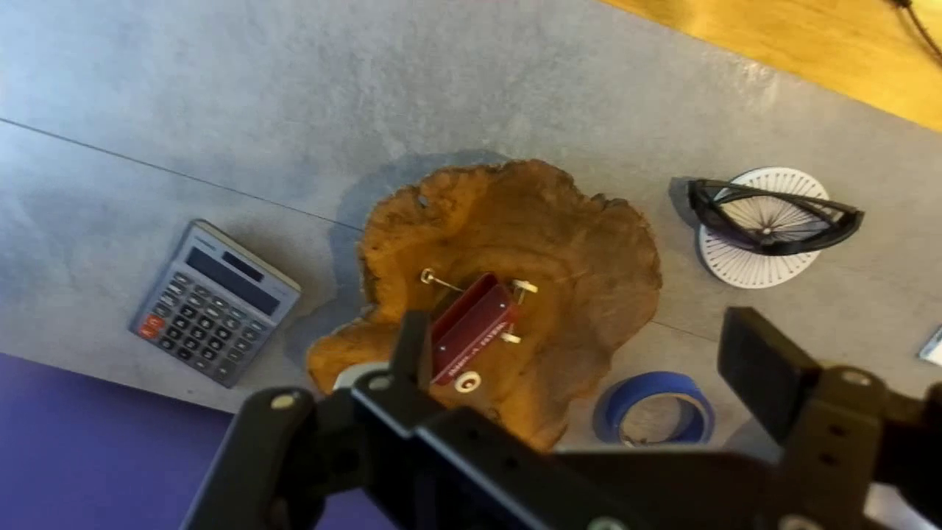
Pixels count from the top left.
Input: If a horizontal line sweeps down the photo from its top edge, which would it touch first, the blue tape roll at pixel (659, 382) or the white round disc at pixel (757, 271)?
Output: the white round disc
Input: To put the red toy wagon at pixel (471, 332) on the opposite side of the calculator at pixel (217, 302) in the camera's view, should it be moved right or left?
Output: left
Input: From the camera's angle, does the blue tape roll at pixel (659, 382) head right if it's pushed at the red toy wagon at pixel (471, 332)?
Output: no
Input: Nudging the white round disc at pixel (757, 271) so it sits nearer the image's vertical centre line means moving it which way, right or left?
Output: left
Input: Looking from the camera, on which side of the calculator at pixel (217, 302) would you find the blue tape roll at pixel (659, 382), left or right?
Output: right
